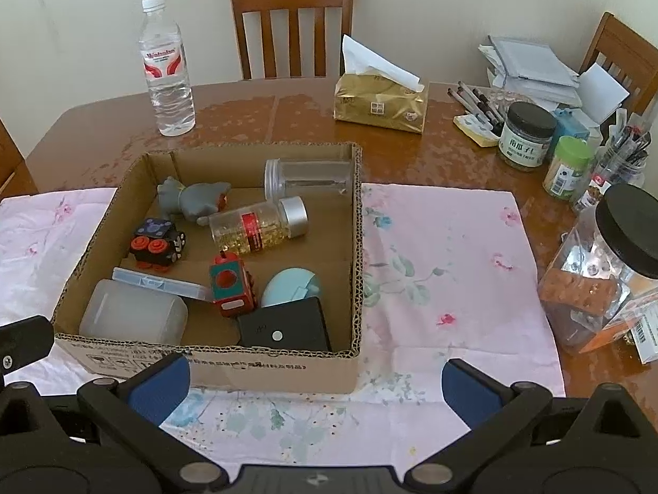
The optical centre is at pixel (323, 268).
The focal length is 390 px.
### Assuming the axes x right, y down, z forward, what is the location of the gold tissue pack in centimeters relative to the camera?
(8.9, -23.1, 51.4)

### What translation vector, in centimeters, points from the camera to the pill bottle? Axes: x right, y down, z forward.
(-5.3, -4.0, 35.9)

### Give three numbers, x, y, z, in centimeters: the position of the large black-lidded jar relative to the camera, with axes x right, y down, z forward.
(24.3, -0.2, 25.1)

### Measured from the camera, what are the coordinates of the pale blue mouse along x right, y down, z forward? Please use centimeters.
(-2.2, 1.5, 33.1)

